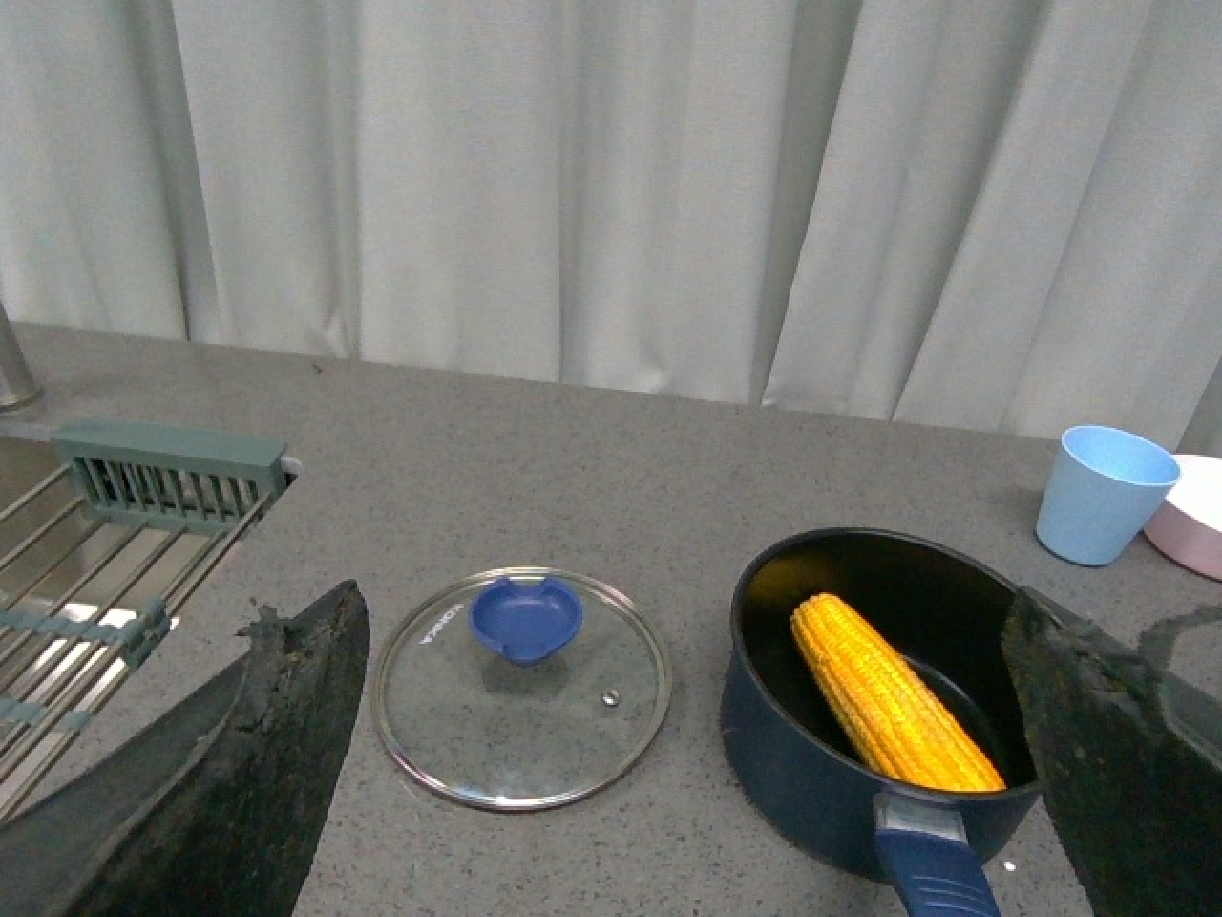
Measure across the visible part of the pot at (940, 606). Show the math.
Physical size ≈ 18.0 cm
Edge pixels: (880, 530), (880, 879)
Size in pixels = 879 − 530 = 349 px
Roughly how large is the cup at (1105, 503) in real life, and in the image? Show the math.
Physical size ≈ 10.3 cm
Edge pixels: (1086, 564), (1128, 433)
Size in pixels = √((1128 − 1086)² + (564 − 433)²) = 138 px
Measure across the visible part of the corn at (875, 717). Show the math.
Physical size ≈ 4.6 cm
Edge pixels: (850, 740), (920, 680)
Size in pixels = √((920 − 850)² + (740 − 680)²) = 92 px
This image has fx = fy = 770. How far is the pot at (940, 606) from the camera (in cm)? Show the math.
Depth = focal length × physical size ÷ size in pixels = 770 × 18.0 ÷ 349 = 39.7 cm
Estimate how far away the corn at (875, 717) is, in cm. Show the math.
Depth = focal length × physical size ÷ size in pixels = 770 × 4.6 ÷ 92 = 38.5 cm
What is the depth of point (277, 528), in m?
0.55
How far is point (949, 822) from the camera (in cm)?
29.8
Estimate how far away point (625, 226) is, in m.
0.66
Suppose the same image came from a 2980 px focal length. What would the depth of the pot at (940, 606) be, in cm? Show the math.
Depth = focal length × physical size ÷ size in pixels = 2980 × 18.0 ÷ 349 = 153.7 cm
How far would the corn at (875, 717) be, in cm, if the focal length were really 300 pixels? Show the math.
Depth = focal length × physical size ÷ size in pixels = 300 × 4.6 ÷ 92 = 15.0 cm
